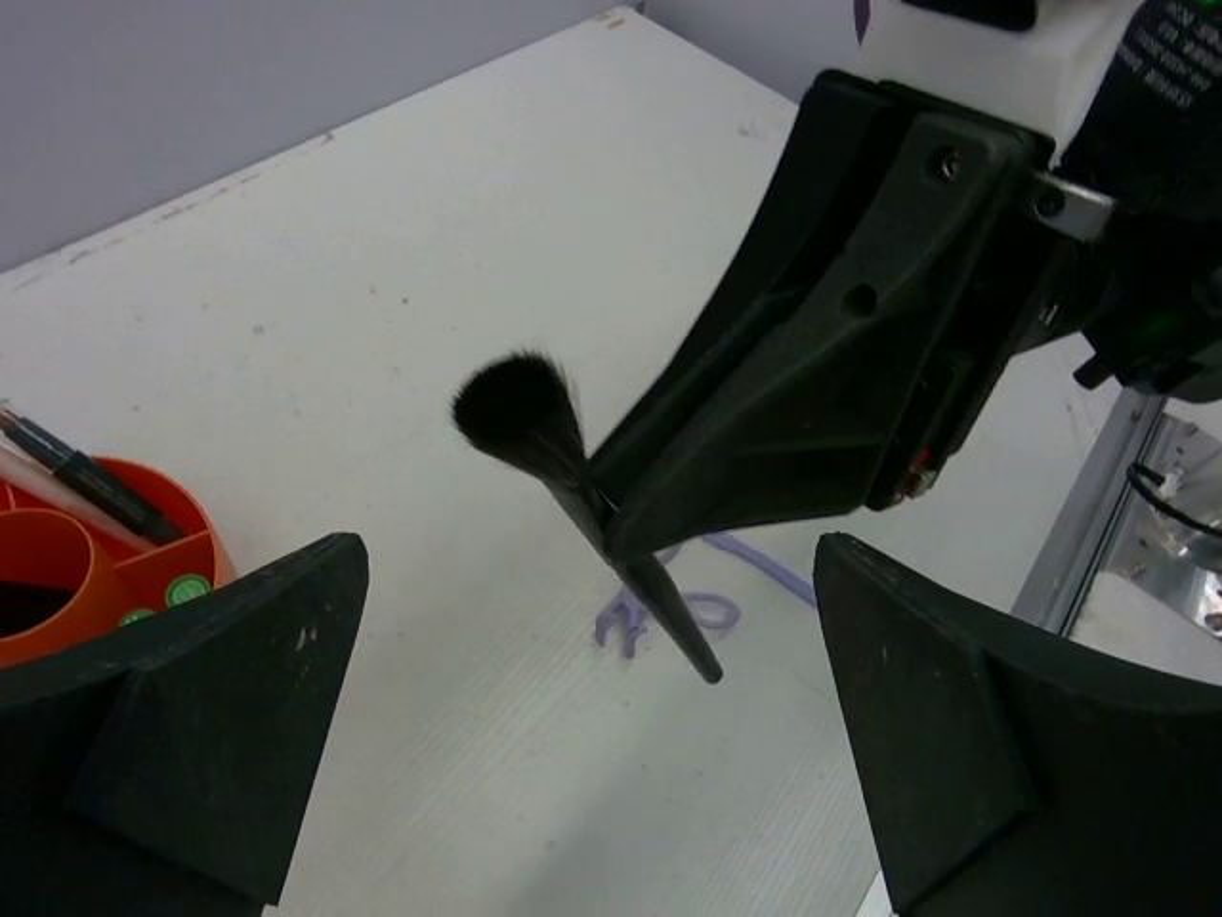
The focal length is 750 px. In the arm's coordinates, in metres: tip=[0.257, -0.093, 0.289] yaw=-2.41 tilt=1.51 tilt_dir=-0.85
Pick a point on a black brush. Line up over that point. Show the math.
Black brush: pixel (516, 411)
Spot straight below the gripper: (524, 828)
Error right in the picture ≈ -0.016 m
Error up in the picture ≈ 0.014 m
Picture right, in the arm's axes = (cos(yaw), sin(yaw)) = (cos(-2.41), sin(-2.41)) = (-0.744, -0.668)
Picture up, in the arm's axes = (-sin(yaw), cos(yaw)) = (0.668, -0.744)
Move = error right * picture right + error up * picture up = -0.016 * (-0.744, -0.668) + 0.014 * (0.668, -0.744) = (0.021, 0.000) m
New position = tip + move = (0.257, -0.093) + (0.021, 0.000) = (0.278, -0.093) m
Length of the move = sqrt(0.021^2 + 0.000^2) = 0.021 m
Already lined up (within 0.02 m)? 0.021 >= 0.02, so no
